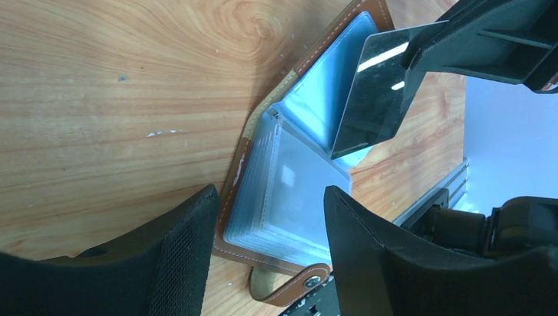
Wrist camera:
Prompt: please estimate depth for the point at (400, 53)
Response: approximately 16.9 centimeters

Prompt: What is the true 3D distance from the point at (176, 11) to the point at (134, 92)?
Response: approximately 3.9 centimeters

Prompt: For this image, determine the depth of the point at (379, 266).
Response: approximately 7.3 centimeters

